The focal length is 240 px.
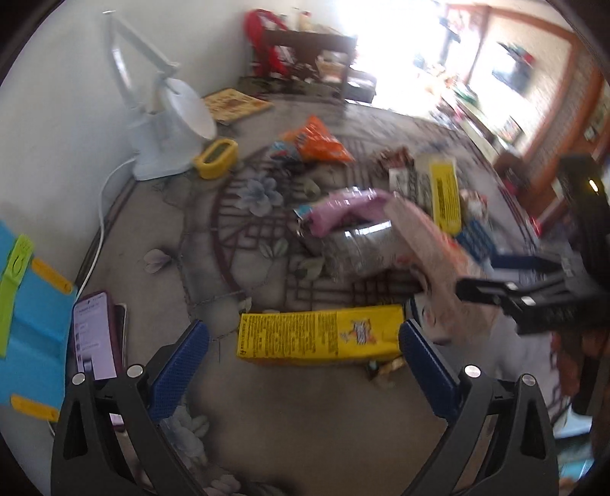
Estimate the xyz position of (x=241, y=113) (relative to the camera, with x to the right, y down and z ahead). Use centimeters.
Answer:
(-15.0, -33.8, 46.5)

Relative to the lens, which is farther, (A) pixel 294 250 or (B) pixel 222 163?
(B) pixel 222 163

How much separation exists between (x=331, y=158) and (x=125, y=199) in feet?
1.25

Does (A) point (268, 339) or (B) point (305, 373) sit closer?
(A) point (268, 339)

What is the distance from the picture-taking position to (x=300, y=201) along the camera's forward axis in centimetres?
32.6

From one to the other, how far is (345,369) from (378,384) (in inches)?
1.52

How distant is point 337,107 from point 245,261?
492mm

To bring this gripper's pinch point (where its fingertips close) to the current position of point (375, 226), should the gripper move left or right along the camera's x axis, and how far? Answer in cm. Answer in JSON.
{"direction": "right", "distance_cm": 7.2}

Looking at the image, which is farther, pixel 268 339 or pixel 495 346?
pixel 495 346

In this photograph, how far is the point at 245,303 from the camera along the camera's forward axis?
24.6 cm

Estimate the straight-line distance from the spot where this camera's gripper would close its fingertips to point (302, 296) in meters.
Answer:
0.12

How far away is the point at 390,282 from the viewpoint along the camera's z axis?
10.50 inches

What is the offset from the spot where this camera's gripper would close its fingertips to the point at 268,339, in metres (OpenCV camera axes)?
(-0.029, 0.030, 0.045)

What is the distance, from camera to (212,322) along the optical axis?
23.1 cm

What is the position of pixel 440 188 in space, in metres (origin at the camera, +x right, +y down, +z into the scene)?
(0.184, -0.093, 0.272)

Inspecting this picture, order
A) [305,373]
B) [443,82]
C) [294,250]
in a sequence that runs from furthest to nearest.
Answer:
1. [443,82]
2. [294,250]
3. [305,373]

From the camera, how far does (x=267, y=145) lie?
0.40m

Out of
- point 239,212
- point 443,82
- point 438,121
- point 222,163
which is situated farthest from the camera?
point 443,82

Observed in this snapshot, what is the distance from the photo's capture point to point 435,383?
0.227 feet

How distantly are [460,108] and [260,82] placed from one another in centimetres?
327.3

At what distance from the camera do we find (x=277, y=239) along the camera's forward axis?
0.29 m

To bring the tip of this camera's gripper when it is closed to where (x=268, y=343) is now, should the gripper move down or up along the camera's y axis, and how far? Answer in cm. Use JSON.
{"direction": "down", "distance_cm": 3.3}

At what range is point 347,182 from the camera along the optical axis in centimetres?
35.3

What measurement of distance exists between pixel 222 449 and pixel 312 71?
1180 mm

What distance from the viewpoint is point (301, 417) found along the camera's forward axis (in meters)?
0.19

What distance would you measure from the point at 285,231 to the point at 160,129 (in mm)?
318

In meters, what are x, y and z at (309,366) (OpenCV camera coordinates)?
(0.005, 0.108, 0.214)
